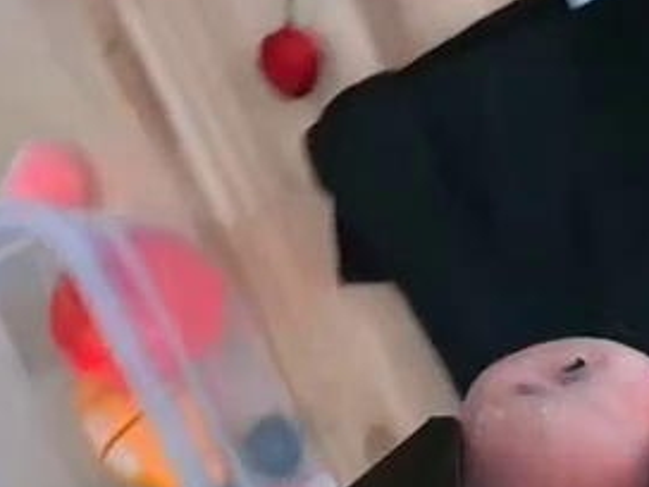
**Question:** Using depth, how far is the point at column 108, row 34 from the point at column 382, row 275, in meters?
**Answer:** Roughly 0.149 m

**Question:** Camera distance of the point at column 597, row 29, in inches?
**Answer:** Roughly 9.5 in

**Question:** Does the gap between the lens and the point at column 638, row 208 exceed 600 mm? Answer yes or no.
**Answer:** No

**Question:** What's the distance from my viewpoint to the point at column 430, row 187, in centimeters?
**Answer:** Roughly 25.8 cm

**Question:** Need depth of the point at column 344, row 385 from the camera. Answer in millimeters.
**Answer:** Roughly 310 mm

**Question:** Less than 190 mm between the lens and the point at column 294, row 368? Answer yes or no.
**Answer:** No

